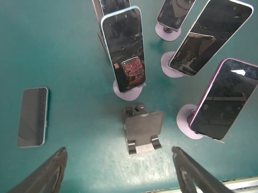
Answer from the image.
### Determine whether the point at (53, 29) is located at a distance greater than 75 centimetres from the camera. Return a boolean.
false

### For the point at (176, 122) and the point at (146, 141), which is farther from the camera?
the point at (176, 122)

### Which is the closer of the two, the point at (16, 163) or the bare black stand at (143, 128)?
the bare black stand at (143, 128)

